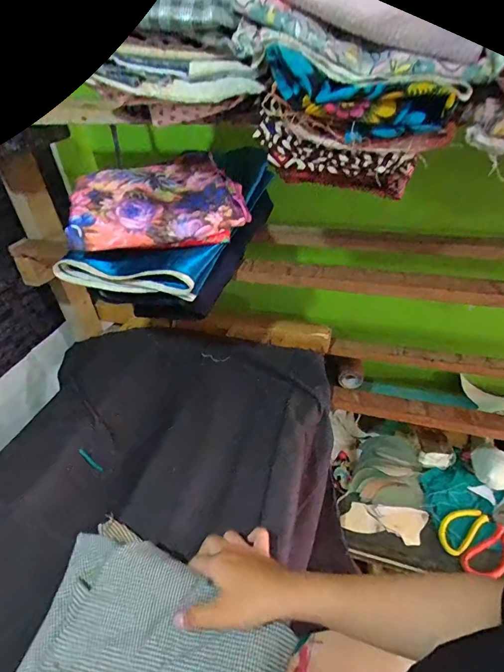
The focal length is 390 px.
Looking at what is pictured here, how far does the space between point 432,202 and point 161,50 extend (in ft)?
1.520

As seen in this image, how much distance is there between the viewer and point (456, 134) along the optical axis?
1.279 feet

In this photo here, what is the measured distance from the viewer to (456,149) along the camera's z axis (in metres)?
0.411

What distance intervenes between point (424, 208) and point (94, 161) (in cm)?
79.6

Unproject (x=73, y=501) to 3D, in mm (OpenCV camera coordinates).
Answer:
(-258, 239, 568)

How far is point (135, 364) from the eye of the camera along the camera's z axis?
0.757 m

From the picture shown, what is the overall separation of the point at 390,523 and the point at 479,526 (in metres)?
0.157

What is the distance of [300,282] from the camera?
22.17 inches

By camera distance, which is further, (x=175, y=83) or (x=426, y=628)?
(x=175, y=83)

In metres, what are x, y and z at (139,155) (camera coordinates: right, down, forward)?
(-0.269, -0.434, 0.942)

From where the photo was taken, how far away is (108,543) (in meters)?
0.464

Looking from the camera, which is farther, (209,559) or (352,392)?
(352,392)

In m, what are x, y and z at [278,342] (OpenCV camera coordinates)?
(0.055, 0.014, 0.829)

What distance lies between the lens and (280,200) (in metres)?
1.031

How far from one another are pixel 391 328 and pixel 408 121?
0.710 meters

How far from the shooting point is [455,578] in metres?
0.358

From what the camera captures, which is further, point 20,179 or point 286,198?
point 286,198

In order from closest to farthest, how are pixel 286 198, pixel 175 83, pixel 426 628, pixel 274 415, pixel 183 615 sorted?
1. pixel 426 628
2. pixel 183 615
3. pixel 175 83
4. pixel 274 415
5. pixel 286 198

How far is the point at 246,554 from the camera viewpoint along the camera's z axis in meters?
0.418

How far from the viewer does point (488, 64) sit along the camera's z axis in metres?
0.331

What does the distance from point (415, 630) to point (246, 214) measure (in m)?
0.503

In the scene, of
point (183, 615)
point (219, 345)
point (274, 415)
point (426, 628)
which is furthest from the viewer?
point (219, 345)

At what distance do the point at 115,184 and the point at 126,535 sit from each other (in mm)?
480
